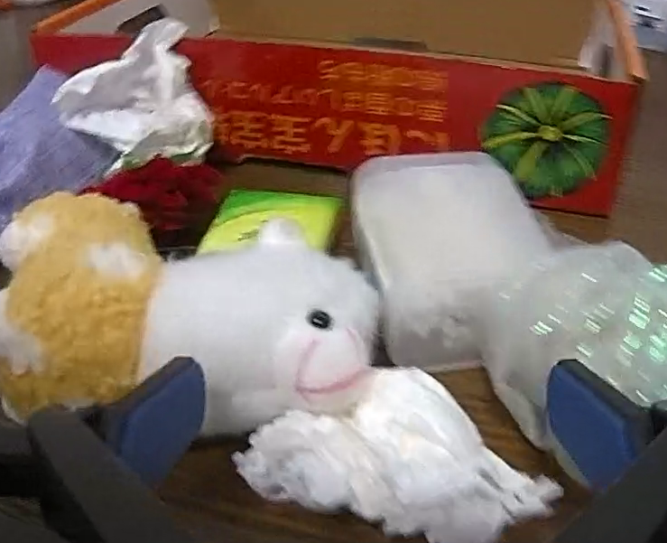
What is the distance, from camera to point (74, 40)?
33.2 cm

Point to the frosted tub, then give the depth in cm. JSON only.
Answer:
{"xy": [440, 238], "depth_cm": 23.0}

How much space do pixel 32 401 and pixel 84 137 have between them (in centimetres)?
16.5

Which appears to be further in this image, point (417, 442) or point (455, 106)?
point (455, 106)

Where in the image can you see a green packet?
[273,220]

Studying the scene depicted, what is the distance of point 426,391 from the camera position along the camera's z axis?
17.8cm

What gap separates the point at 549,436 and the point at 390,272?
76 mm

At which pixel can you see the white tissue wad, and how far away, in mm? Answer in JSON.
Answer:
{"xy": [395, 454], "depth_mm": 163}

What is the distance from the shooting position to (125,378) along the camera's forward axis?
0.173 metres

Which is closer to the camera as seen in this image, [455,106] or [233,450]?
[233,450]

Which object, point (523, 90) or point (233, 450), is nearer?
point (233, 450)

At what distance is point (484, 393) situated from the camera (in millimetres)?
222

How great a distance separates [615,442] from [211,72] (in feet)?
0.893

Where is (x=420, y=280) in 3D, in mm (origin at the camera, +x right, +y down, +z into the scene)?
(28, 3, 219)

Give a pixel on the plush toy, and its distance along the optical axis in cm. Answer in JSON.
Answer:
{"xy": [188, 319], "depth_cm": 18.0}

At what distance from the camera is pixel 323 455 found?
16.6 centimetres

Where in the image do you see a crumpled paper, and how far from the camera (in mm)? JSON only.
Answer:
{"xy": [138, 102], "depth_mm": 300}

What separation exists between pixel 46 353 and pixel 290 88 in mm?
190

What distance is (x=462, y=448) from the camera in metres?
0.166

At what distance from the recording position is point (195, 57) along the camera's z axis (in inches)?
12.40

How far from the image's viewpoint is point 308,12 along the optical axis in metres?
0.514

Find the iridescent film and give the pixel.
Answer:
(630, 328)

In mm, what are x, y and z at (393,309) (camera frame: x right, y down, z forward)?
(19, 12, 218)
